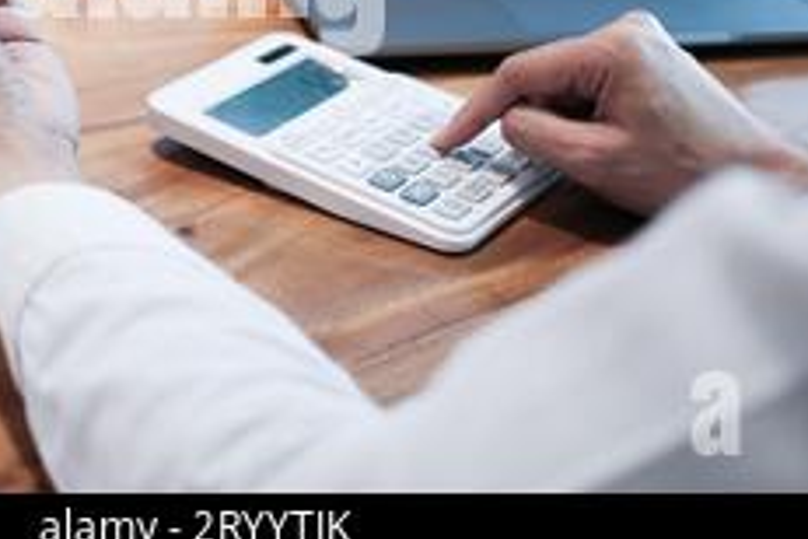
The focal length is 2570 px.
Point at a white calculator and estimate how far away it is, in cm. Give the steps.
Position in the image: (348, 141)
Edges: (173, 82), (526, 204)
Apparent size = √((526 − 173)² + (204 − 82)²) = 373 px
Actual size ≈ 15.7 cm
Depth = focal length × actual size ÷ apparent size = 2570 × 15.7 ÷ 373 = 108.2 cm
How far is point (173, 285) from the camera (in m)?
0.888
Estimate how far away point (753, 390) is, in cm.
76.3
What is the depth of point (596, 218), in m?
1.066
